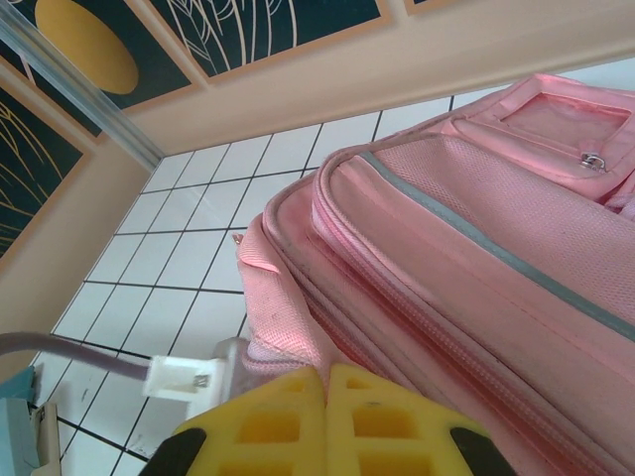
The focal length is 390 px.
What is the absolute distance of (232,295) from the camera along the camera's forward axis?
491 millimetres

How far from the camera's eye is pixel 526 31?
445 mm

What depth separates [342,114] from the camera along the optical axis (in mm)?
615

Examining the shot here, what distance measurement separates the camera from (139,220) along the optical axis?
0.721m

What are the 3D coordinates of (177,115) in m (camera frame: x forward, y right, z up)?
(0.745, -0.268, 0.242)

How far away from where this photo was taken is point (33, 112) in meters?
0.685

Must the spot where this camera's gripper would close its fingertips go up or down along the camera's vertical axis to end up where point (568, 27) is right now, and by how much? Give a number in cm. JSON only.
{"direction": "up", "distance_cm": 27.2}

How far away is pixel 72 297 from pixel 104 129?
1.102 ft

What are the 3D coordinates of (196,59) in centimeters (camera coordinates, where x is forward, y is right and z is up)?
(62.4, -19.3, 29.2)

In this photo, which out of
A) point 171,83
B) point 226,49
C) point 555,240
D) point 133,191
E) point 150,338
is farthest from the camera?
point 133,191

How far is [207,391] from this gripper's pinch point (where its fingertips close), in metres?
0.096

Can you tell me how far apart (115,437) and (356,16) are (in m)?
0.588

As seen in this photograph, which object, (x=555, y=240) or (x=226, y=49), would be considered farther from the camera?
(x=226, y=49)

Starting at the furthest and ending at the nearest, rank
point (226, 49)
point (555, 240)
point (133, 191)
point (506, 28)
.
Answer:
point (133, 191)
point (226, 49)
point (506, 28)
point (555, 240)

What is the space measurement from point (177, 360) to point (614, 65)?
50.0 cm

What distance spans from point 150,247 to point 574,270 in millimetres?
609

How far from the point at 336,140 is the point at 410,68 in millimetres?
137

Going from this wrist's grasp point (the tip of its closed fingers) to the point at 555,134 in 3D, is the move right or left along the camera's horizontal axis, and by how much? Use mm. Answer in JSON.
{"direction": "right", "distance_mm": 181}

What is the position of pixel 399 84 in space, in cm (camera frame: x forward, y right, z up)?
(55.2, 11.6, 22.3)

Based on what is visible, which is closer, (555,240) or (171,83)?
(555,240)

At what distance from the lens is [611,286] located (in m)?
0.195

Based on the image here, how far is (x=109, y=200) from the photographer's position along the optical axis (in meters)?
0.788

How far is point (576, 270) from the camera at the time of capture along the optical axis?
20.6 cm

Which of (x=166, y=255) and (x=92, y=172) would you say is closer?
(x=166, y=255)

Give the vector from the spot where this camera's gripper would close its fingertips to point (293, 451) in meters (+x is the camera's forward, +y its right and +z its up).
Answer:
(-0.035, -0.006, 0.003)

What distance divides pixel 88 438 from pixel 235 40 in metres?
0.568

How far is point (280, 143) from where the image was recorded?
643 millimetres
